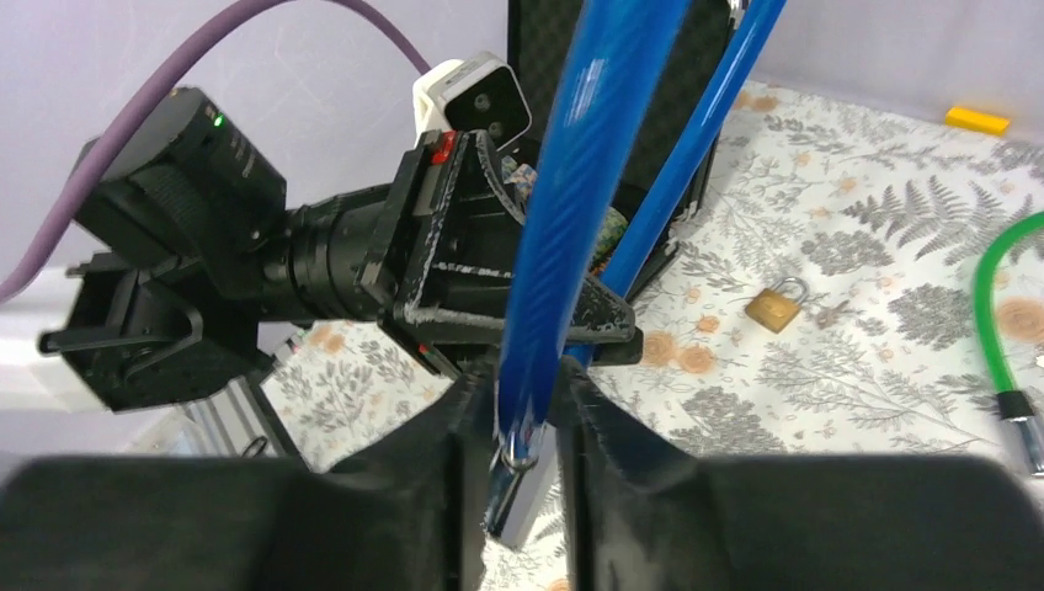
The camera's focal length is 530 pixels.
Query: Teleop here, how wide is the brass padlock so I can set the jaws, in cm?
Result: 3.4 centimeters.
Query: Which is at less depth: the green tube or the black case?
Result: The green tube.
